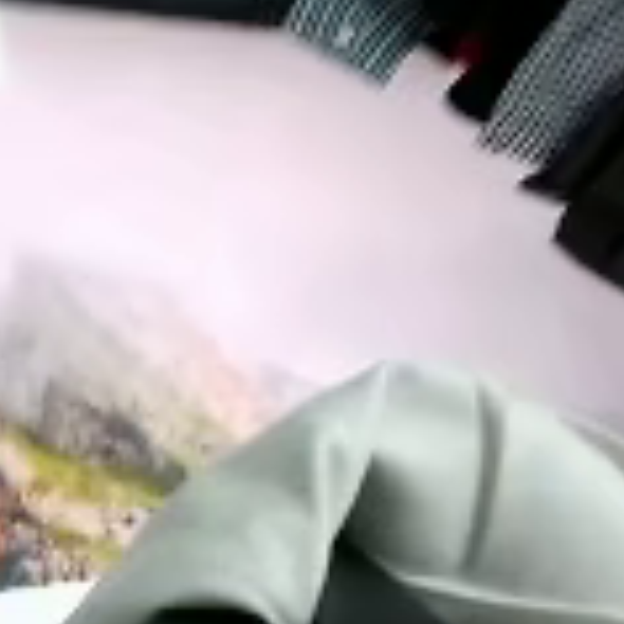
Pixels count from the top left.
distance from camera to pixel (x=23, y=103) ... 95.4 cm.
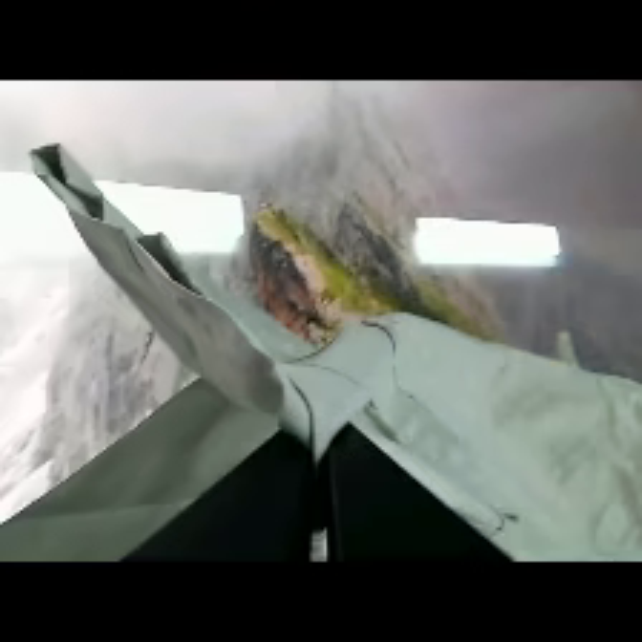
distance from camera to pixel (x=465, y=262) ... 61.3 cm.
